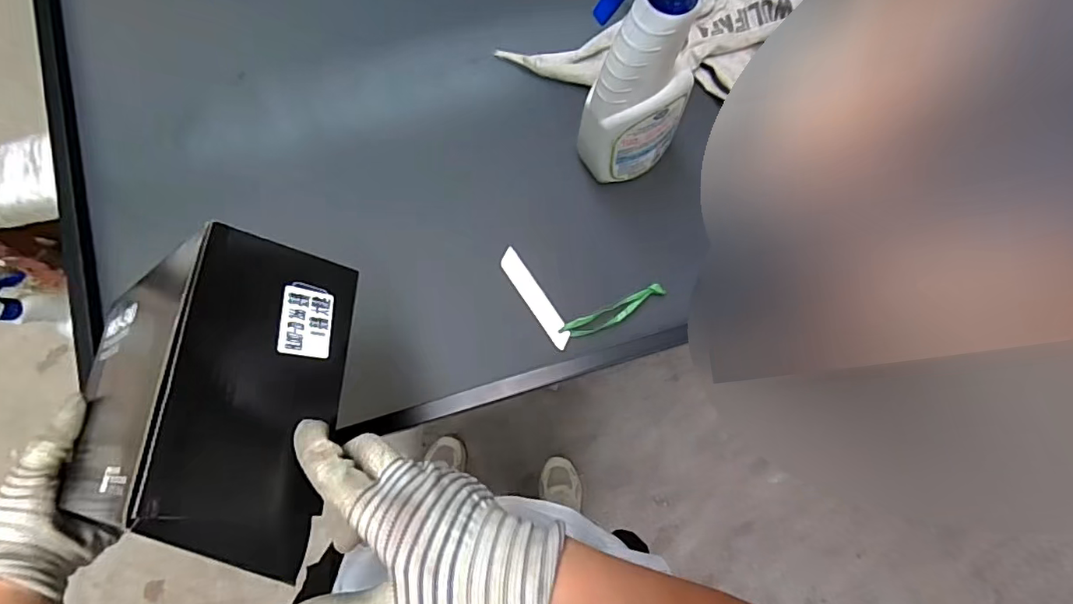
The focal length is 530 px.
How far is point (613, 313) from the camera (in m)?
0.48
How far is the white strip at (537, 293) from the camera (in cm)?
49.6
